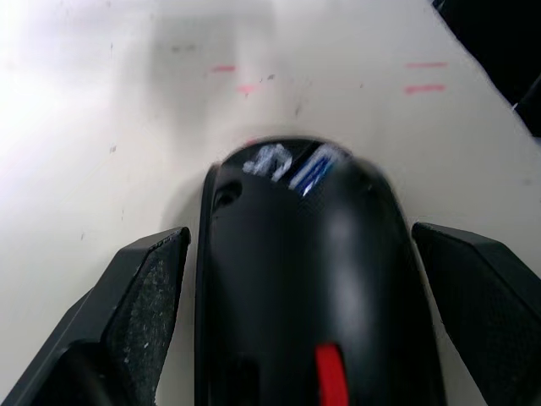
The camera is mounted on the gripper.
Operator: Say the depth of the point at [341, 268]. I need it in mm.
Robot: 86 mm
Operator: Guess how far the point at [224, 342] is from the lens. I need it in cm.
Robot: 7.6 cm
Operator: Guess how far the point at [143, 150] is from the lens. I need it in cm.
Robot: 13.7 cm
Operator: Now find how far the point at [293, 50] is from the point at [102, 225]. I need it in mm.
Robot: 132 mm
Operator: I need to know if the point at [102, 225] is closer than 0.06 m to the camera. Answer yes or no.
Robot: no
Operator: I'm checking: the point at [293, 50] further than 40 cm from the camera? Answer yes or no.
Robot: no
